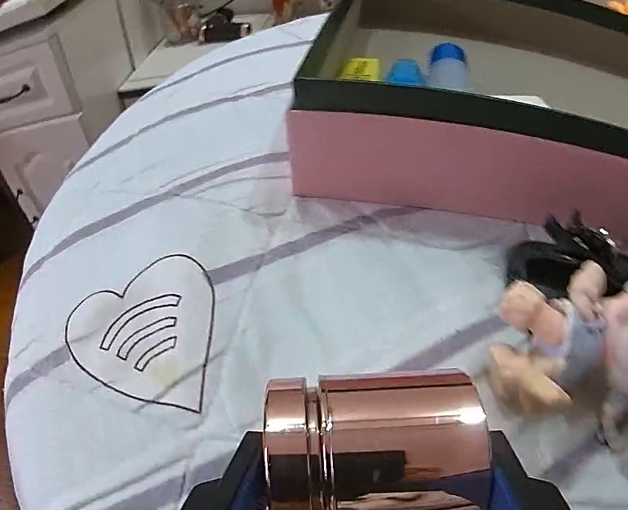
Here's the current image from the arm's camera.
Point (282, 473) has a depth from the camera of 8.8 cm.
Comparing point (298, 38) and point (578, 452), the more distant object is point (298, 38).
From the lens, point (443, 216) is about 19.7 cm away.
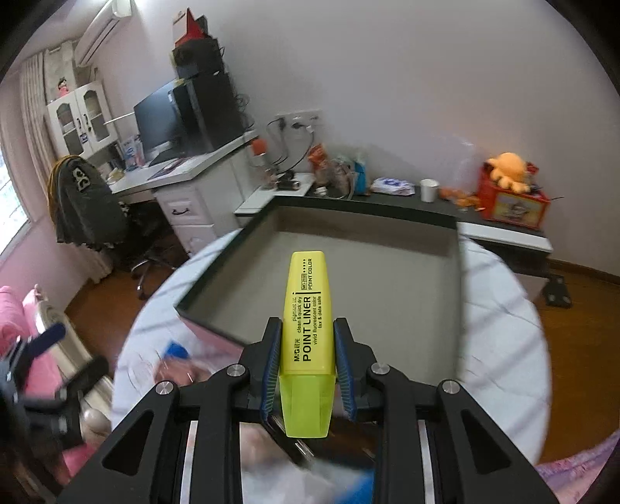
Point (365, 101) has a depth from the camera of 85.6 cm.
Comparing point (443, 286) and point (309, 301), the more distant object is point (443, 286).
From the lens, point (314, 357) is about 10.1 cm away.
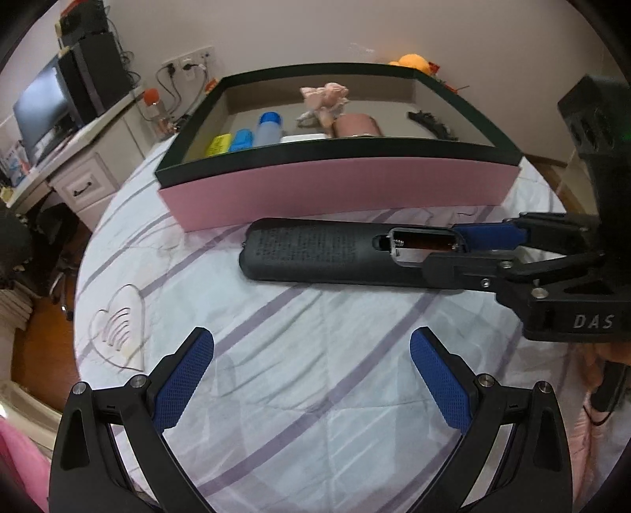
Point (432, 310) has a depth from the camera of 12.7 cm.
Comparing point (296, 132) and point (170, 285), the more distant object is point (296, 132).
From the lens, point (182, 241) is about 16.8 cm away.
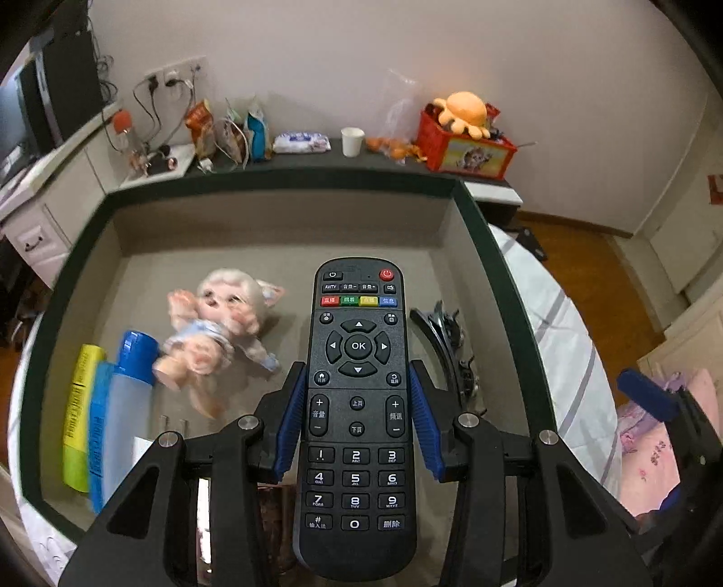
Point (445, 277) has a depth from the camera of 19.3 cm.
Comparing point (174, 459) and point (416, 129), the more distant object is point (416, 129).
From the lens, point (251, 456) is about 6.3 cm away.
